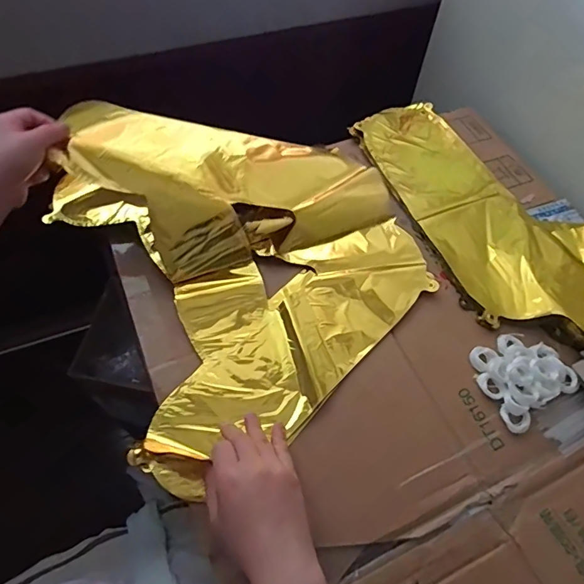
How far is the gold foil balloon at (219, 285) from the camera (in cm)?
49.4
